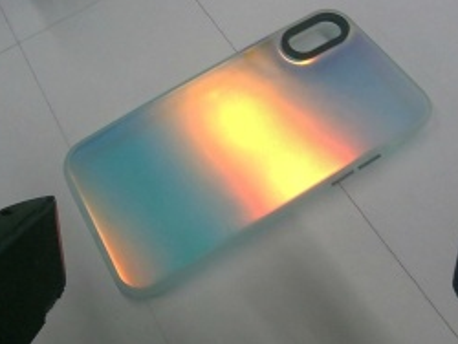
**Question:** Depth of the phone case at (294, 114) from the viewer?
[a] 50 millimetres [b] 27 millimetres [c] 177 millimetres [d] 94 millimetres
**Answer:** c

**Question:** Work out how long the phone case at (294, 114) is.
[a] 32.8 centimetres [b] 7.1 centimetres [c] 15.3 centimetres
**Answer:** c

